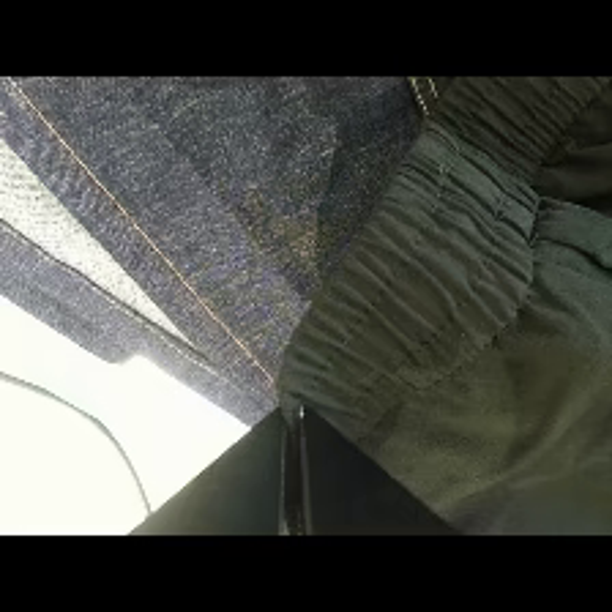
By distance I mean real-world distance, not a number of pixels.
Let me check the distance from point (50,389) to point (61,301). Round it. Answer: ~0.04 m
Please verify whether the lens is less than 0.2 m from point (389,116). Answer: No
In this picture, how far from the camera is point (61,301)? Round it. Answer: ~0.26 m
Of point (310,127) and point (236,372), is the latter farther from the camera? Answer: Yes
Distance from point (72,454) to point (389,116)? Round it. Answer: ~0.20 m
